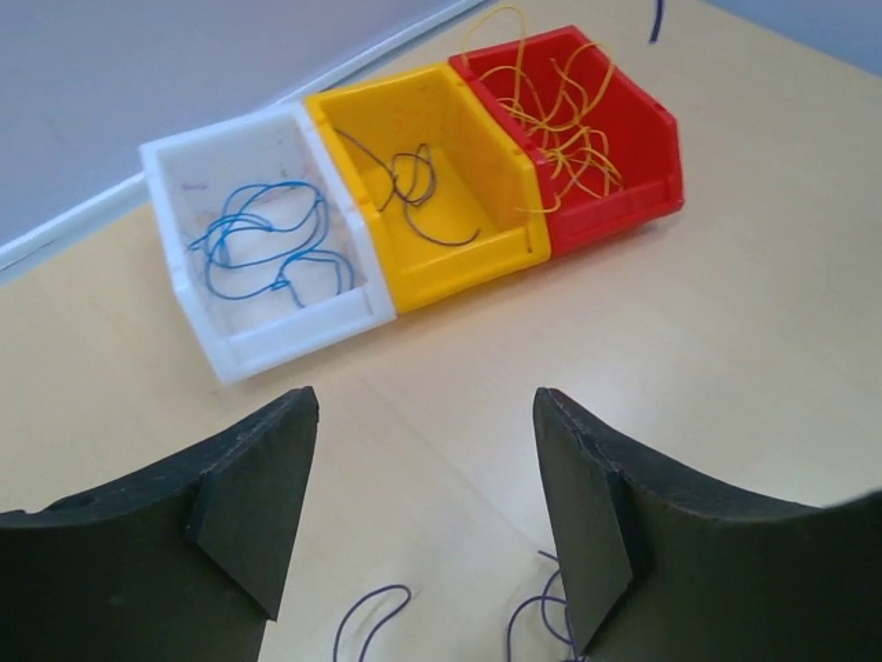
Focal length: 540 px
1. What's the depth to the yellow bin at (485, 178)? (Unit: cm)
41.7 cm.
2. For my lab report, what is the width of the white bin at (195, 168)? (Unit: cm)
11.9 cm.
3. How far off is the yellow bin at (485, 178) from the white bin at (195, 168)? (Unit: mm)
218 mm.
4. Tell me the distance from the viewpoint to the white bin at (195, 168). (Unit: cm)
39.9 cm.
